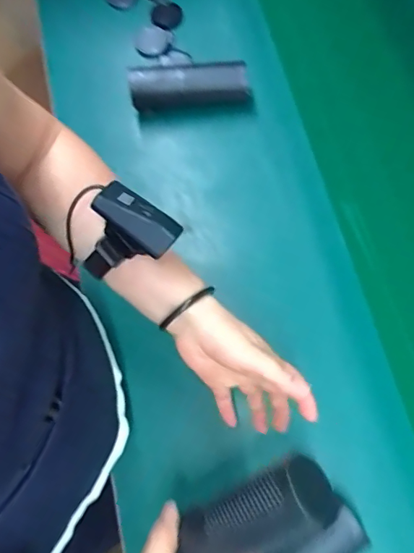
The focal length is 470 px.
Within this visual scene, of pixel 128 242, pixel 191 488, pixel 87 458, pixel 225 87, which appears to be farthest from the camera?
pixel 225 87

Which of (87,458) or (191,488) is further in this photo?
(191,488)

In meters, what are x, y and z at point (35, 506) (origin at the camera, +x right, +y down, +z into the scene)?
(-0.163, 0.219, 0.462)

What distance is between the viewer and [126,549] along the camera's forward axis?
517 mm

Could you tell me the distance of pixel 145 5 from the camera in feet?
2.432

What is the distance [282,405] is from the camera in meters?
0.460

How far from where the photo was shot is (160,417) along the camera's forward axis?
57.4 cm

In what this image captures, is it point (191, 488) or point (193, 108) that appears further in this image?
point (193, 108)

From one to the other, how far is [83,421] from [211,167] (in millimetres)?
366

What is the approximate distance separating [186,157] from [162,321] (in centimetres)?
32.0

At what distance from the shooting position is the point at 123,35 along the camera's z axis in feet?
2.432

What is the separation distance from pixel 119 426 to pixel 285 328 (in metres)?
0.236

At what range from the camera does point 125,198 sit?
375mm

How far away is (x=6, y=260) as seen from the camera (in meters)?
0.255

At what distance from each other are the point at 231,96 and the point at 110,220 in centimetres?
36.1

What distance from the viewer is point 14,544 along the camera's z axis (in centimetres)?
44.2

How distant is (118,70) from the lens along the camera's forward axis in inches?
29.15

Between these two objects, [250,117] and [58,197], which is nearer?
[58,197]

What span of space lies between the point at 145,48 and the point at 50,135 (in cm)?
40.5

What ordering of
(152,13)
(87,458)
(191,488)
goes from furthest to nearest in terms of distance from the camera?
(152,13)
(191,488)
(87,458)

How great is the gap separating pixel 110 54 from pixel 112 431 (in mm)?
575

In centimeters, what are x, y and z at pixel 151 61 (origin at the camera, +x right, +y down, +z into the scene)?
(-8.4, -32.8, 70.3)

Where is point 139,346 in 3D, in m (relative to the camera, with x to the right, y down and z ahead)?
(-0.083, 0.085, 0.582)
